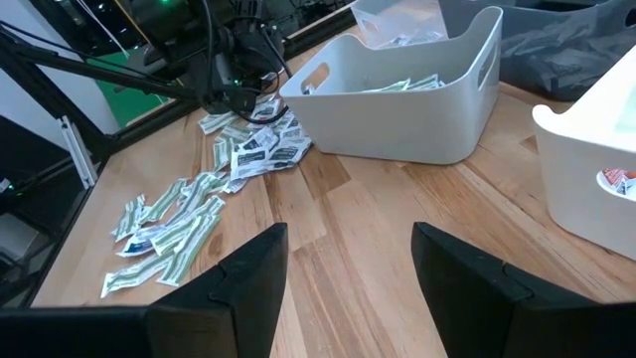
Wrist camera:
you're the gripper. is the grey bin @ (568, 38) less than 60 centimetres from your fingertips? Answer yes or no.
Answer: yes
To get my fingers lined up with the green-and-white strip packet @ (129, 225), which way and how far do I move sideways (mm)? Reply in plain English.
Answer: The horizontal offset in the image from the tool tip to the green-and-white strip packet @ (129, 225) is 269 millimetres left.
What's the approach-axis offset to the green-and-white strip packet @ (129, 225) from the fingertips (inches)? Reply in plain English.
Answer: The axial distance from the jaws to the green-and-white strip packet @ (129, 225) is 11.0 inches.
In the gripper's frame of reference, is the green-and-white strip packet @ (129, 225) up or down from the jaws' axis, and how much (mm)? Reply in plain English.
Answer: The up/down offset of the green-and-white strip packet @ (129, 225) from the tool axis, in the gripper's frame, is 151 millimetres down.
